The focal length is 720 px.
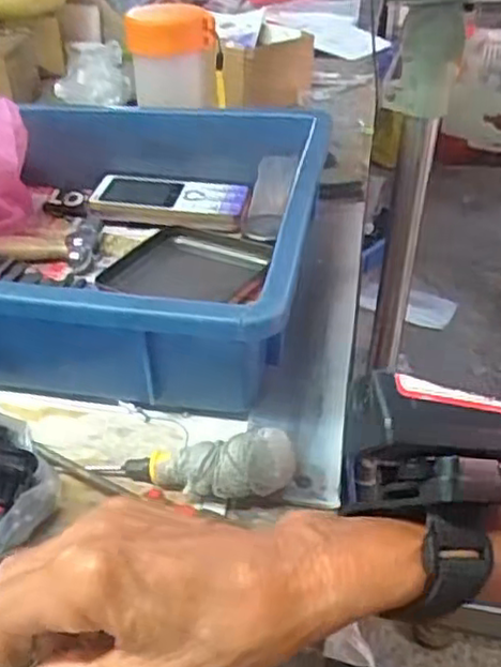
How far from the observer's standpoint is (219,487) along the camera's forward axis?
0.335 m

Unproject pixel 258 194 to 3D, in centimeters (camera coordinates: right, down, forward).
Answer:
(0.5, -9.9, 53.0)

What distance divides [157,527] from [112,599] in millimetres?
32

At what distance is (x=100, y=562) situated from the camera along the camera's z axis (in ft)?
0.701

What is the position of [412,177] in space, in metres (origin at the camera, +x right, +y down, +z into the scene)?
(0.183, -0.175, 0.846)

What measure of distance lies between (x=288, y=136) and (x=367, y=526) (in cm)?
37.5

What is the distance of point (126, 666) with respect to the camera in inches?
8.67

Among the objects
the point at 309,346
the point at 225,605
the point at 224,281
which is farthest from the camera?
the point at 224,281

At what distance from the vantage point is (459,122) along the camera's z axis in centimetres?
215.9

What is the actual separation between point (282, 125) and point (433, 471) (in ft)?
1.235

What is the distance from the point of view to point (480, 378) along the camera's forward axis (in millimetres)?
1531

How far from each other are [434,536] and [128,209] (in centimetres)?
38.9

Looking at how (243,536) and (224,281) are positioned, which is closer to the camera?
(243,536)

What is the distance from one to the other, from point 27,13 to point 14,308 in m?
0.695

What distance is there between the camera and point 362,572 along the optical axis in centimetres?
23.5

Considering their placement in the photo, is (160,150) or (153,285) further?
(160,150)

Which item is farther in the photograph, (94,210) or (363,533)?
(94,210)

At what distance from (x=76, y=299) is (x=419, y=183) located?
1.926 feet

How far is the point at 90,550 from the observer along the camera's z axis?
21.5 centimetres

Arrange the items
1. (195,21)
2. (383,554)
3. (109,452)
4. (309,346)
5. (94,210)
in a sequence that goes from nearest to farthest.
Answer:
(383,554) → (109,452) → (309,346) → (94,210) → (195,21)

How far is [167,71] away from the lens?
643 millimetres

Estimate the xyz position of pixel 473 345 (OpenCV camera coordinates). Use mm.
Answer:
(493, 30, 1629)

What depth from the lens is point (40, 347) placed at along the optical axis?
1.252ft
